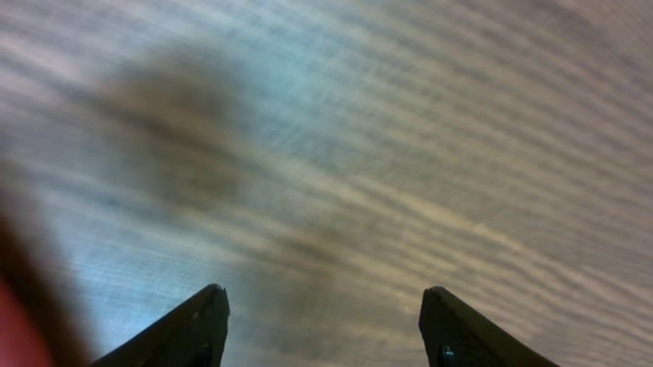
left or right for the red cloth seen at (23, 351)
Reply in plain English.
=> Compared with the jaws, the red cloth seen at (23, 351) is off to the left.
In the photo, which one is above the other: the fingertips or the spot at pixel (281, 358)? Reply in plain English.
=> The fingertips appear above the spot at pixel (281, 358) in the photo.
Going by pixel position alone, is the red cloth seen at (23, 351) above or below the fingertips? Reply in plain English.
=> The red cloth seen at (23, 351) appears below the fingertips in the picture.
